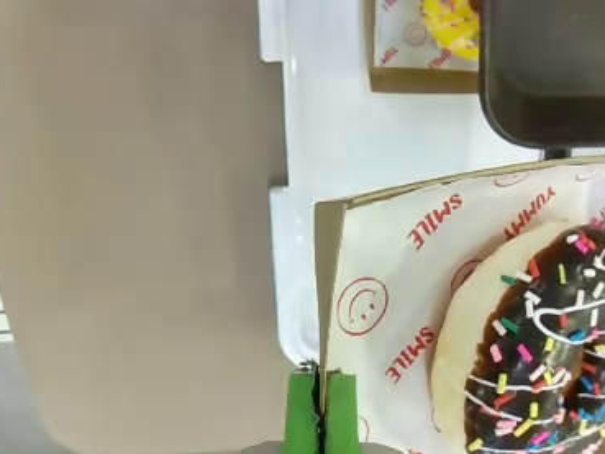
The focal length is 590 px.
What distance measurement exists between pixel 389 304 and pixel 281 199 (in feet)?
1.01

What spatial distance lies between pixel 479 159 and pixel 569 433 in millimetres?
341

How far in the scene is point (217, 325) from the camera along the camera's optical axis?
1.769ft

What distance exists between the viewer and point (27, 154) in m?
0.45

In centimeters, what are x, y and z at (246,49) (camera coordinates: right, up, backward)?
(-4.2, 13.5, -44.0)

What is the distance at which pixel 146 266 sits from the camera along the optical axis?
508 millimetres

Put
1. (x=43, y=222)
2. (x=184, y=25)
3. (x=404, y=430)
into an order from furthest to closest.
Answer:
(x=43, y=222) > (x=184, y=25) > (x=404, y=430)

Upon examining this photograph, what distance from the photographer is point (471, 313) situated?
0.535 ft

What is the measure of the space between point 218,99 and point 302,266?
157 mm

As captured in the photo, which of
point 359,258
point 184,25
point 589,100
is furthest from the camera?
point 184,25

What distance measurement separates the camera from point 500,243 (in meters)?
0.17

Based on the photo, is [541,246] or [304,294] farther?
[304,294]

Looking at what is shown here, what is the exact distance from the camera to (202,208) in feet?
1.61

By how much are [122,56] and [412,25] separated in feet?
0.73

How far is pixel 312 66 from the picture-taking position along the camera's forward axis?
0.44 metres

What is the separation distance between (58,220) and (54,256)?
1.40 inches

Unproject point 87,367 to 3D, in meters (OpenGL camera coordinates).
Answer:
(-0.210, -0.137, -0.547)

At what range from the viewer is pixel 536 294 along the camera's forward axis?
15.9cm

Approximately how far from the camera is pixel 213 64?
0.44m

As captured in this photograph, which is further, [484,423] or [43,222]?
[43,222]

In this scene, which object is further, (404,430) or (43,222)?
(43,222)

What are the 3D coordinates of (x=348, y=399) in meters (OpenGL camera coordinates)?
(0.011, -0.040, -0.133)

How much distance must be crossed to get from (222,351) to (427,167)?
254mm
